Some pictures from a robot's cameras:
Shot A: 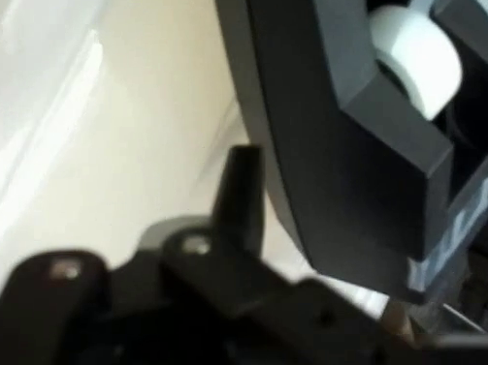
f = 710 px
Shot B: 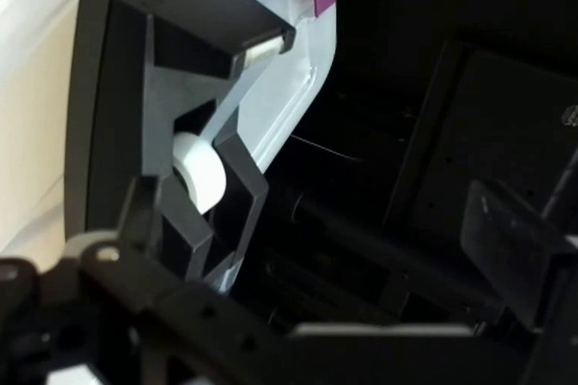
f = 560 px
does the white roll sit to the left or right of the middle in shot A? right
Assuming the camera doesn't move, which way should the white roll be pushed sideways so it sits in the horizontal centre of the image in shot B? right
